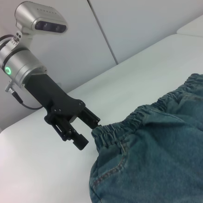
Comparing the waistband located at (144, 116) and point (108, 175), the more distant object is the waistband located at (144, 116).
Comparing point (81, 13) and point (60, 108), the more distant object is point (81, 13).
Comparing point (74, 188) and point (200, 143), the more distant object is point (74, 188).
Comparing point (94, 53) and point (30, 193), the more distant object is point (94, 53).
